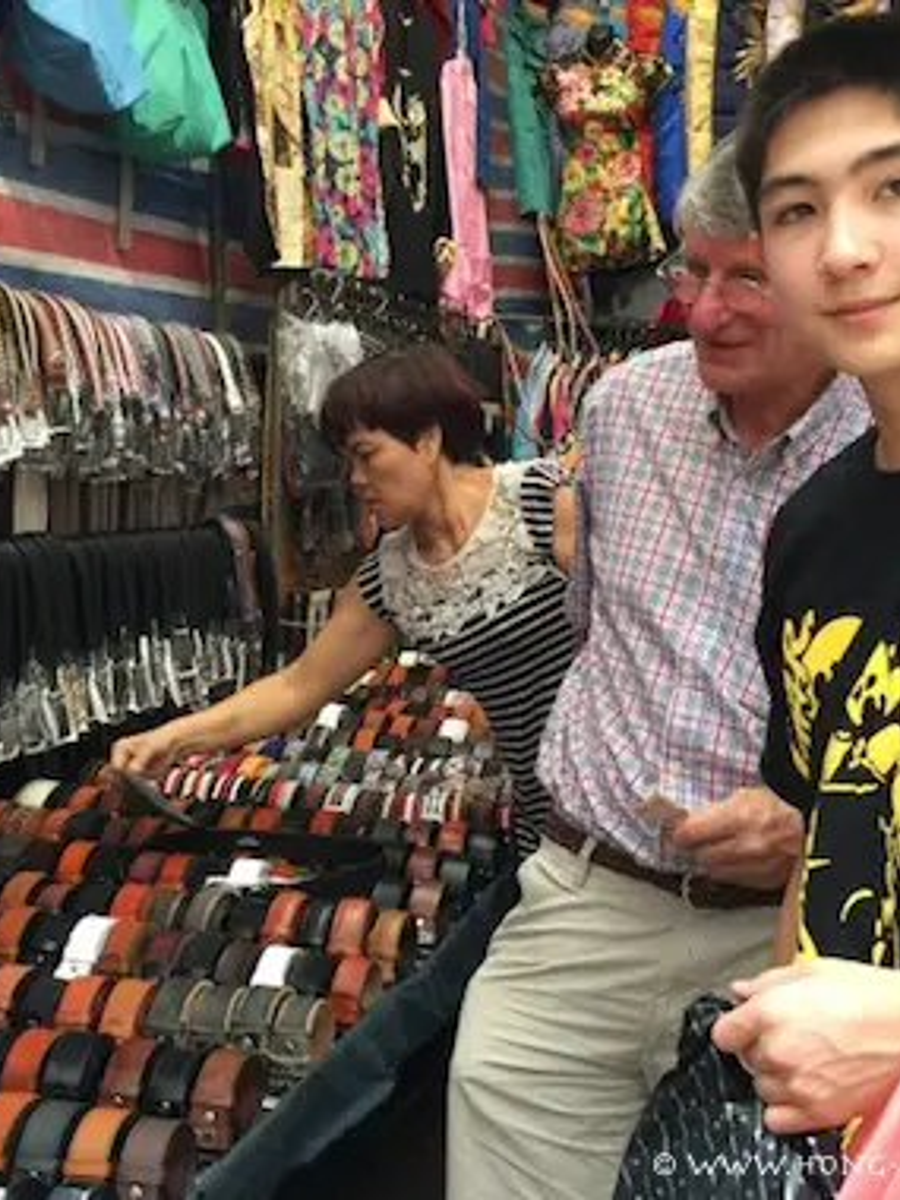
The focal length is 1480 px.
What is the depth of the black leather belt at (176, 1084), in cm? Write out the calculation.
Endpoints: (181, 1047), (159, 1115)
Physical size ≈ 7.8 cm
Size in the image = √((181 - 159)² + (1115 - 1047)²) = 71 px
Depth = focal length · physical size / size in the image = 1480 · 7.8 / 71 = 162.6 cm
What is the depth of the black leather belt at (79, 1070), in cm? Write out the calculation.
Endpoints: (75, 1031), (75, 1100)
Physical size ≈ 7.7 cm
Size in the image = 1100 - 1031 = 69 px
Depth = focal length · physical size / size in the image = 1480 · 7.7 / 69 = 165.2 cm
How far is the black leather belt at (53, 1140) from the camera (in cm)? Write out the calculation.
Endpoints: (59, 1099), (31, 1176)
Physical size ≈ 8.2 cm
Size in the image = √((59 - 31)² + (1176 - 1099)²) = 82 px
Depth = focal length · physical size / size in the image = 1480 · 8.2 / 82 = 148.0 cm
